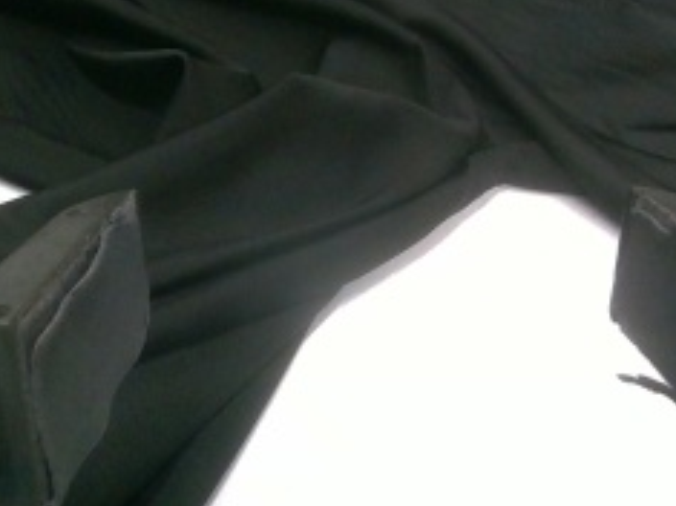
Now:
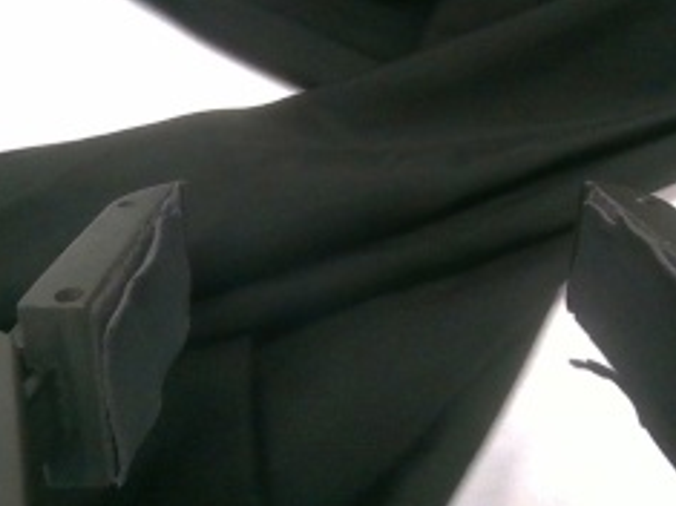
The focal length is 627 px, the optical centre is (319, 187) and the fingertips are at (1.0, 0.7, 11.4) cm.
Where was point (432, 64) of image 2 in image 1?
[155, 161]
